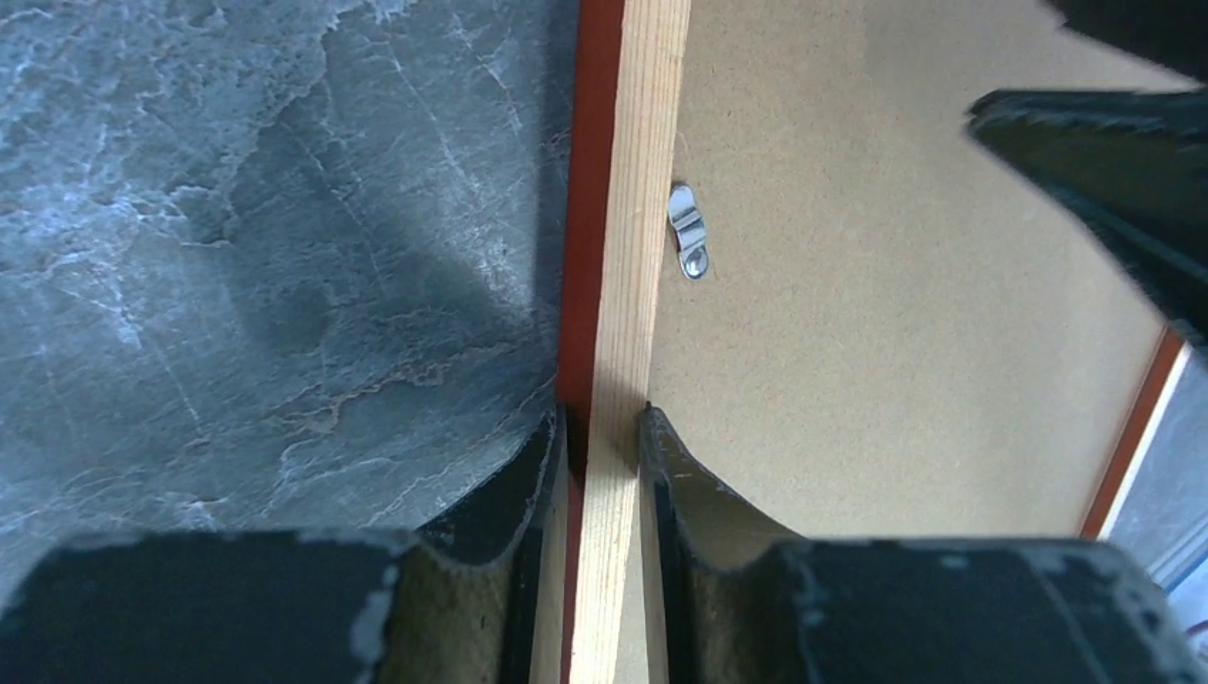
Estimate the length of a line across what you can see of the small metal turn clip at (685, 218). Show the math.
Real size ≈ 2.4 cm
Opposite edges: (678, 183), (699, 279)
Apparent size = √((699 - 678)² + (279 - 183)²) = 98 px
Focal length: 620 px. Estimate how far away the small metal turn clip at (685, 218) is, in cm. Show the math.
Distance = focal length × real size / apparent size = 620 × 2.4 / 98 = 15.2 cm
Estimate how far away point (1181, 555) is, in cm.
51.2
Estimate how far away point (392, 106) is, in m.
0.112
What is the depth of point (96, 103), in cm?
9.3
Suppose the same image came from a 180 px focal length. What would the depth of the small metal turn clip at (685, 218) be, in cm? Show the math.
Distance = focal length × real size / apparent size = 180 × 2.4 / 98 = 4.4 cm
